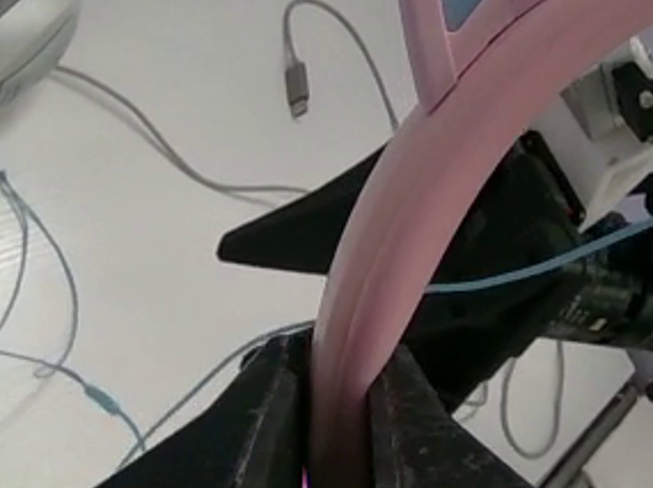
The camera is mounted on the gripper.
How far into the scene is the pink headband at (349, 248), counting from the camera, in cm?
Approximately 12.1 centimeters.
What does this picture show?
It shows a curved pink band held between my black gripper fingers, above a white surface with several cables and some black equipment.
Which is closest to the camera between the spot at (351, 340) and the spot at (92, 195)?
The spot at (351, 340).
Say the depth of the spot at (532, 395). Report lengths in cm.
Approximately 79.4 centimeters.
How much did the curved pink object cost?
I can't tell its price from the photo.
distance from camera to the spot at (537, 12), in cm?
Approximately 11.3 centimeters.
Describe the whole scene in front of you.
My dark gripper fingers are closed around a smooth, curved pink band that reaches toward the top right. Behind it is a white surface with loose grey and light-blue cables, one of them ending in a small metal plug. Black equipment with some white parts fills much of the right side, and part of a rounded white object shows at the top left.
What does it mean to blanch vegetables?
Boil them briefly, then cool them in ice water.
